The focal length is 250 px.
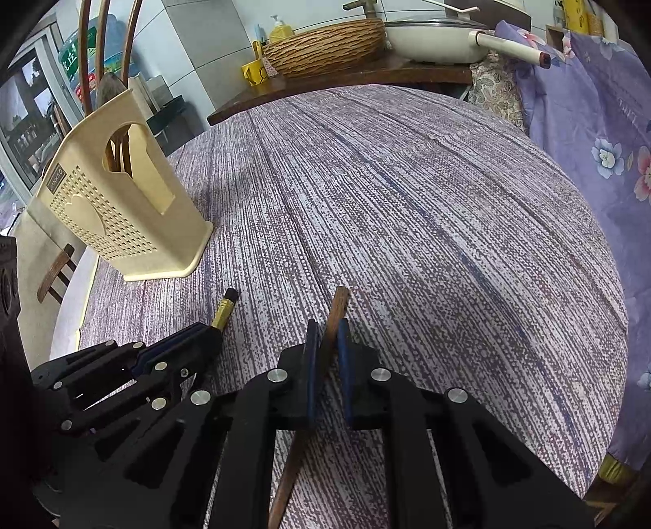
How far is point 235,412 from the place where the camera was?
0.06 m

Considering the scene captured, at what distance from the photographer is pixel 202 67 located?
576mm

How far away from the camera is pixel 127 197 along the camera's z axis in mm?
127

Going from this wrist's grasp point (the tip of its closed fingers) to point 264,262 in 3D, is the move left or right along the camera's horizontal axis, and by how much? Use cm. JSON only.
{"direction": "left", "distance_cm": 4.5}

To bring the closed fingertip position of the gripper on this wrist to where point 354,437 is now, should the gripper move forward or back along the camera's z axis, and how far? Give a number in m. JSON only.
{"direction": "back", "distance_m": 0.035}

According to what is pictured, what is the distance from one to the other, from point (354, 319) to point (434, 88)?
622mm

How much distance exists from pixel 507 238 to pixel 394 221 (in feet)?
0.26

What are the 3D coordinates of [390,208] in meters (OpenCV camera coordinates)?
(0.046, -0.039, 0.172)

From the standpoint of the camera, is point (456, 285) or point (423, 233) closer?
point (456, 285)

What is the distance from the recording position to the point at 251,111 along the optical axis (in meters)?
0.46

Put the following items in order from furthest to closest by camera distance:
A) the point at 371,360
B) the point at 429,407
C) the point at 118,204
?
the point at 118,204 > the point at 371,360 > the point at 429,407

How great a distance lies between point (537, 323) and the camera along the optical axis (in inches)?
3.78

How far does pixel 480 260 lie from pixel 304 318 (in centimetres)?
11.0

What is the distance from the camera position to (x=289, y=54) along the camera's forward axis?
0.49 meters

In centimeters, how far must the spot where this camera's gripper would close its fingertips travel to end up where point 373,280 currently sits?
3.9

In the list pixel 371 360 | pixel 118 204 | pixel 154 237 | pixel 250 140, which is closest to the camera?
pixel 371 360

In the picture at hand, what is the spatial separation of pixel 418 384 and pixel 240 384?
0.10 metres

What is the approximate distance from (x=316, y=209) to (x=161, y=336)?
0.16 metres

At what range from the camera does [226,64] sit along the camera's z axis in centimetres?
66.8

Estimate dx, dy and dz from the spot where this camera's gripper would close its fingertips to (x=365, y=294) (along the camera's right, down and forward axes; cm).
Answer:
(2.1, -1.9, 0.9)

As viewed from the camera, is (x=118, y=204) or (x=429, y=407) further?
(x=118, y=204)

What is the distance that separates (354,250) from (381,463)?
0.408 feet

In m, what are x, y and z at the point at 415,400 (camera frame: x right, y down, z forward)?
(0.027, 0.042, 0.066)

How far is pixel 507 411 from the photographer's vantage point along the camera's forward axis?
0.257 feet

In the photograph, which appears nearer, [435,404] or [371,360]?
[435,404]

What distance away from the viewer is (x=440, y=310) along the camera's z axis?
12.0 centimetres

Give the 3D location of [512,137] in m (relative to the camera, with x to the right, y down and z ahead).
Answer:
(0.203, -0.137, 0.191)
